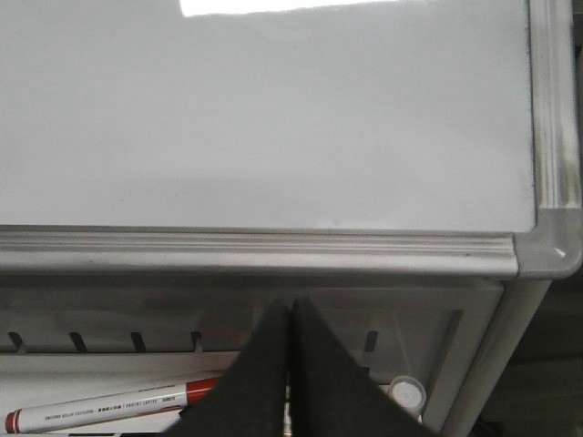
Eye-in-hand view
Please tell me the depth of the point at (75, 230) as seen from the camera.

19.8 centimetres

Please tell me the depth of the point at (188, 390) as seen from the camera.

29.6 centimetres

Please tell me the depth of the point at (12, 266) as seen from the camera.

19.6 centimetres

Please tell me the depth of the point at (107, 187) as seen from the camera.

20.1 centimetres

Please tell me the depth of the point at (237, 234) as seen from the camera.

20.0 centimetres

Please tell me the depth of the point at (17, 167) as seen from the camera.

19.9 centimetres

